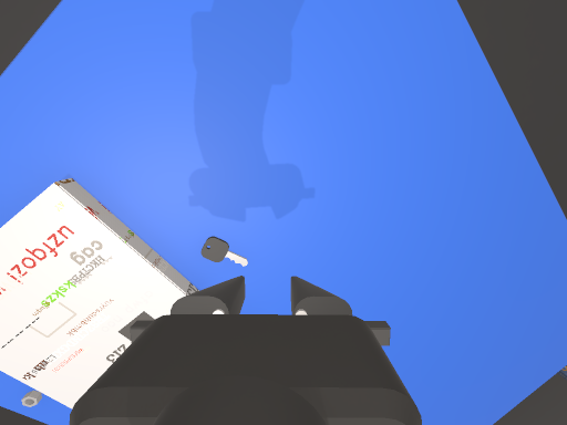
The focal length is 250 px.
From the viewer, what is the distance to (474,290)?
0.321 meters

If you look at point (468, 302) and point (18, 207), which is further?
point (468, 302)

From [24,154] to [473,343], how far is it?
1.810ft

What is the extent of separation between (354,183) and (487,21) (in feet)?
3.987

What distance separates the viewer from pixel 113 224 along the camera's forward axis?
0.212m

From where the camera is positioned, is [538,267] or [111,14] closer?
[111,14]

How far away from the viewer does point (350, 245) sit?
0.887 ft

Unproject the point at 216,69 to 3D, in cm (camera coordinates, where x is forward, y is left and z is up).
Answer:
(20.2, 5.5, 11.7)

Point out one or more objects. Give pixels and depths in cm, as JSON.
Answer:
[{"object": "nut", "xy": [31, 398], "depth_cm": 25.1}, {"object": "book", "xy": [74, 291], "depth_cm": 21.4}, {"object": "key", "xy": [220, 251], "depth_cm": 24.3}]

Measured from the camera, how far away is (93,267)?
0.211 metres

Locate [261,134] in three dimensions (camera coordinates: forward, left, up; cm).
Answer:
(22.2, 1.9, 7.0)

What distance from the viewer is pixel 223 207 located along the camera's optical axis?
0.235m

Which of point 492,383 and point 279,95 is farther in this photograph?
point 492,383

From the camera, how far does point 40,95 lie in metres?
0.187

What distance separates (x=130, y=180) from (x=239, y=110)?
0.114 metres

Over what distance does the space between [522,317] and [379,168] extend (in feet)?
1.072

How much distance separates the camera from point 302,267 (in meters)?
0.268

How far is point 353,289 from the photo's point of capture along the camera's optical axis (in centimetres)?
28.8
